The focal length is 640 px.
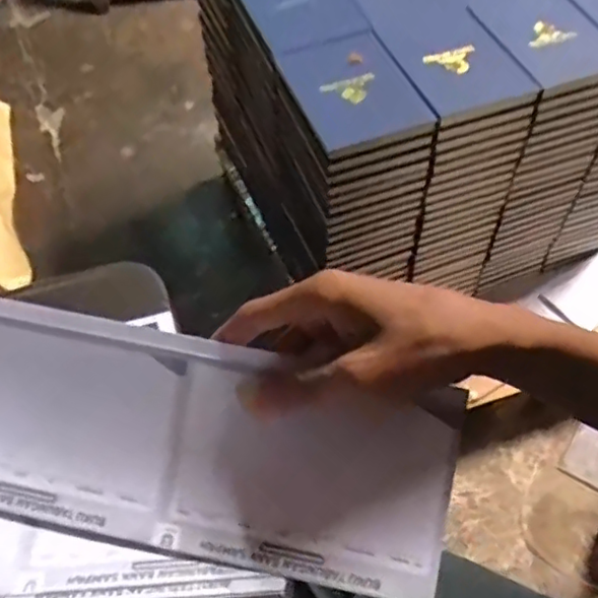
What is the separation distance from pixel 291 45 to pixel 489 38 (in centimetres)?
28.3

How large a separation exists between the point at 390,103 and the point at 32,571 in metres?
0.751

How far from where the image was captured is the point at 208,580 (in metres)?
0.333

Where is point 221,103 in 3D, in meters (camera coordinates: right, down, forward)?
(-0.153, -0.398, 1.357)

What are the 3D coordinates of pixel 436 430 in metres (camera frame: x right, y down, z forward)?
(0.072, 0.070, 0.329)

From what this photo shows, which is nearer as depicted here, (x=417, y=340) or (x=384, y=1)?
(x=417, y=340)

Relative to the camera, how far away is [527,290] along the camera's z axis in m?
1.256

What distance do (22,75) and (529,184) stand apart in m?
1.630

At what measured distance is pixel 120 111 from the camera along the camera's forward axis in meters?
1.754

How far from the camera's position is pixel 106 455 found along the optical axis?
1.214 feet

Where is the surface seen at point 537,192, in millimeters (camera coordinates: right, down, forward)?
(384, -172, 1006)

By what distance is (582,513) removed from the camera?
108.6 centimetres

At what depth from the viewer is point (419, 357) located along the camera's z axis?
307mm

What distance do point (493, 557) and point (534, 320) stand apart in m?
0.919

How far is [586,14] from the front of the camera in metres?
0.909

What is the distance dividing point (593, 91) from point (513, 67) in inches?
4.65

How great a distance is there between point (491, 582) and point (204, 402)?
29.0cm

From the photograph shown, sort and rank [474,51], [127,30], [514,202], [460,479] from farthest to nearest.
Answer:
[127,30], [460,479], [514,202], [474,51]

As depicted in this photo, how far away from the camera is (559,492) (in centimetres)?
110.6

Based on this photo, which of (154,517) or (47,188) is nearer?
(154,517)

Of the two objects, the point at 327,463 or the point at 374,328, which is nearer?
the point at 374,328

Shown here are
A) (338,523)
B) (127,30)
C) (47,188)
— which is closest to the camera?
(338,523)

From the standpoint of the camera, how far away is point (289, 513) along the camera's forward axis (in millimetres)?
339
